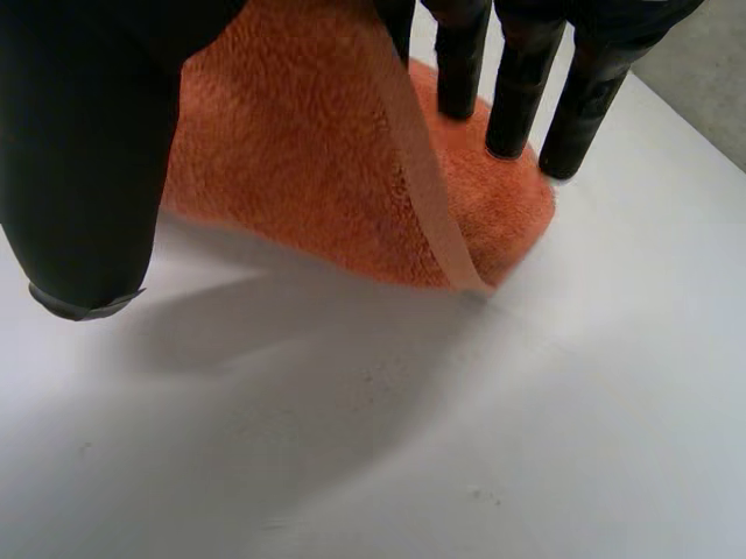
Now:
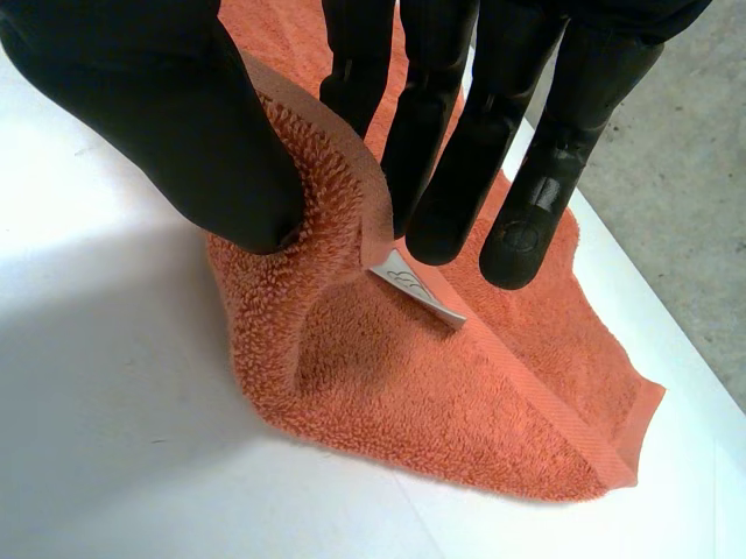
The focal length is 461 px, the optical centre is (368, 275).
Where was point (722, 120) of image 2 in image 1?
out of view
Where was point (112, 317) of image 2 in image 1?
[226, 379]
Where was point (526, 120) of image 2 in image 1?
[683, 120]
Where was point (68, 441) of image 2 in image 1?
[177, 524]
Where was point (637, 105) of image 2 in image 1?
out of view
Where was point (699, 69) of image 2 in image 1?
out of view
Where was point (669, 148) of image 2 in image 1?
out of view
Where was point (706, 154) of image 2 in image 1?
out of view
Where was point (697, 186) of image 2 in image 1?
out of view
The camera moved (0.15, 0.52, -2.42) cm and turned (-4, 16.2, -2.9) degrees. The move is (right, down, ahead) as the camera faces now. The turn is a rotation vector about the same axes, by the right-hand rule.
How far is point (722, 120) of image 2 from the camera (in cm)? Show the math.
Match in image 1: out of view, so can't triangulate
Depth ≈ 51.1 cm
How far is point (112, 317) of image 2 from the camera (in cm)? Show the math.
Match in image 1: (226, 379)
Lens distortion: small
With the camera's turn undone = (226, 379) rotated by (4, -16.2, 2.9) degrees = (63, 346)
Disparity in x = 63 - 112 = -49 px
Pixels from centre = 63 - 368 = -305 px
Depth = (focal length · move right - pixels from centre · move ahead) / disparity = (461 · 0.15 - (-305) · (-2.42)) / (-49) = (69.15 - 738.1) / (-49) = -668.95 / (-49) = 13.7 cm
